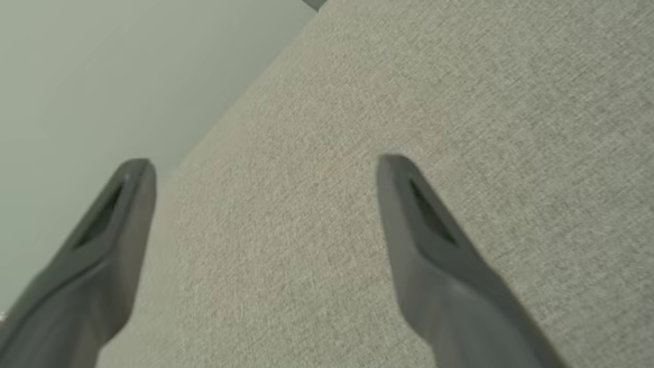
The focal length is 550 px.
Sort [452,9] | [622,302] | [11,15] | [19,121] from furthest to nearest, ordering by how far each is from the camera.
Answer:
[19,121] > [11,15] > [452,9] > [622,302]

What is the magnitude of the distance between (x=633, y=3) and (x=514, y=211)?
87 mm

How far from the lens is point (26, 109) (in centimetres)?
75.5

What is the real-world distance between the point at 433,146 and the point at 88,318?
19.5 cm

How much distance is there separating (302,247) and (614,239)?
14.4 centimetres

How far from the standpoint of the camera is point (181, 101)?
79.2 cm

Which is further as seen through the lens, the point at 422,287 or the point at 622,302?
the point at 622,302

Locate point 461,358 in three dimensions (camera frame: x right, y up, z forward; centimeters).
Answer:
(1.7, -2.2, 7.6)

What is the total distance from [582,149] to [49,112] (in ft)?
2.494

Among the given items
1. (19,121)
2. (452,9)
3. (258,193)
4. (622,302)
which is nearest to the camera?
(622,302)

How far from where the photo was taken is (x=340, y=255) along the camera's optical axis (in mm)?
262

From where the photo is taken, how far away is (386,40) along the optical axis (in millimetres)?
317

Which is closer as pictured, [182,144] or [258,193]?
[258,193]

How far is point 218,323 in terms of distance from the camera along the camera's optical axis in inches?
12.29

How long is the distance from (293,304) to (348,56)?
15.6 cm

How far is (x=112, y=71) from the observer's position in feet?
2.427

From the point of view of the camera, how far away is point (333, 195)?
0.286 metres

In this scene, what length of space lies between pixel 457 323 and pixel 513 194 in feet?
0.469

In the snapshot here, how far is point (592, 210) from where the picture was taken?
190mm

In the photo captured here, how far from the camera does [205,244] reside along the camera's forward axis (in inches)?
14.41

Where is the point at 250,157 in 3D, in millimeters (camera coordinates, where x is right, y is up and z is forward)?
(-52, 18, 377)

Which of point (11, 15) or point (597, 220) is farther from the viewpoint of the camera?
point (11, 15)

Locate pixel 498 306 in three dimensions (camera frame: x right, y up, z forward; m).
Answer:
(0.022, -0.016, 0.078)
